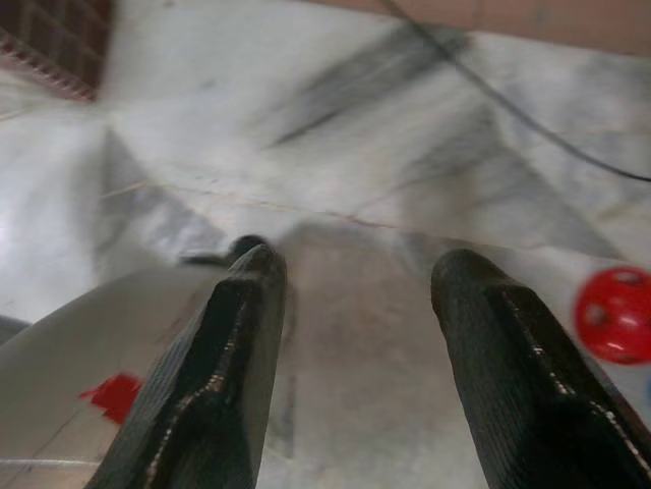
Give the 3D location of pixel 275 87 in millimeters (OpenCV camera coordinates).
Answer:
(-78, -235, 636)

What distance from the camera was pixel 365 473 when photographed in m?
0.624

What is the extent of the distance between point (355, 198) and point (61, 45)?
1.472ft

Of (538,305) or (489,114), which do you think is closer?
(538,305)

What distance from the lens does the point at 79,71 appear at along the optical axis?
1.918ft

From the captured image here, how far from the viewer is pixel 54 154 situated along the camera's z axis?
0.639 m

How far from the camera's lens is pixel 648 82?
659 millimetres

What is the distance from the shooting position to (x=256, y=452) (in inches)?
2.75

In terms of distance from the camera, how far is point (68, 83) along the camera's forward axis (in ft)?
1.862

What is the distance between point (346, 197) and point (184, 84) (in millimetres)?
305

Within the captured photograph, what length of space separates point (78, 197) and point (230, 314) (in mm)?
687

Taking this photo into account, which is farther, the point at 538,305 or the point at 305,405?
the point at 305,405

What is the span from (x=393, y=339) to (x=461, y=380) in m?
0.567

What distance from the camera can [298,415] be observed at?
630 mm

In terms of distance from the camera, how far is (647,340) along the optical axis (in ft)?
1.927

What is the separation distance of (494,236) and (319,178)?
28.5 centimetres

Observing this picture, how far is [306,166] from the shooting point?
63.8 cm

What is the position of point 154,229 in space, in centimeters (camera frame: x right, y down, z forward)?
(-26.7, -1.5, 64.1)

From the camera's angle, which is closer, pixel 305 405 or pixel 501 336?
pixel 501 336

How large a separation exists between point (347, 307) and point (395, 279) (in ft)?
0.278

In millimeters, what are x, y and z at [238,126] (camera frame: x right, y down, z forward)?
(-134, -174, 637)
